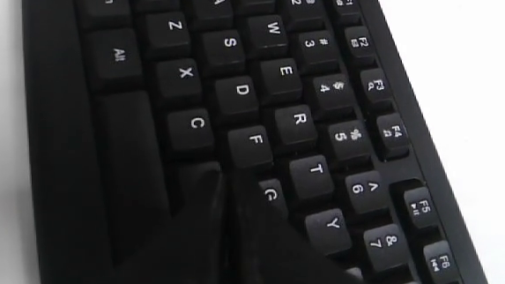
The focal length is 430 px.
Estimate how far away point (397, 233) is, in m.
0.151
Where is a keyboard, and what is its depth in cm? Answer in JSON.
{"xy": [198, 42], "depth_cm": 15.8}
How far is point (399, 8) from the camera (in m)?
0.221
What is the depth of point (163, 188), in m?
0.138
